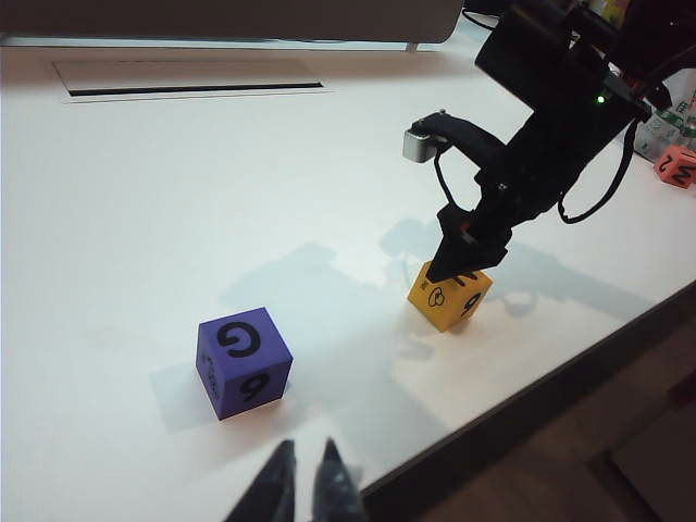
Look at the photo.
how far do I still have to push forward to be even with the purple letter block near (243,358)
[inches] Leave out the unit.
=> 7.7
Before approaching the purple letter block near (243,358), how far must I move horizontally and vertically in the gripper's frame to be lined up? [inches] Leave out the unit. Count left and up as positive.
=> [2.8, -5.5]
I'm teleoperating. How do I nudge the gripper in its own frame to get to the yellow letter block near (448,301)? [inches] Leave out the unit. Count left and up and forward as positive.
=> [-3.6, -6.8, 12.5]
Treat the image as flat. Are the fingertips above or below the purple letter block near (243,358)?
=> below
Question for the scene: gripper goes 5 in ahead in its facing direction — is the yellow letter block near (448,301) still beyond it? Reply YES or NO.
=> YES
